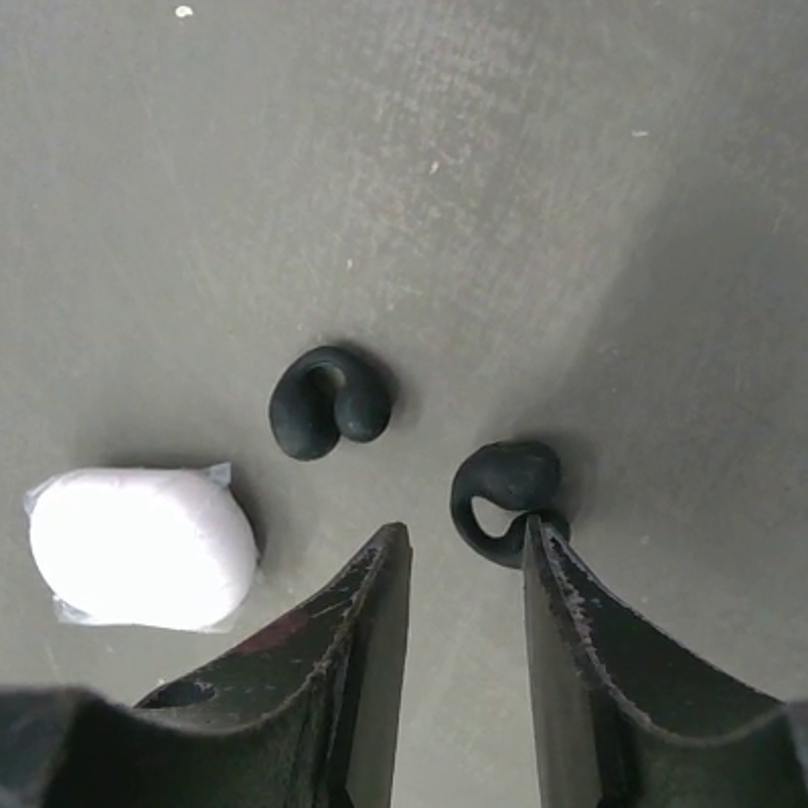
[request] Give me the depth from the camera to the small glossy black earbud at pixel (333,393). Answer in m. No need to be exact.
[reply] 0.17 metres
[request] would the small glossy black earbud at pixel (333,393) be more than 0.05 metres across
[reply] No
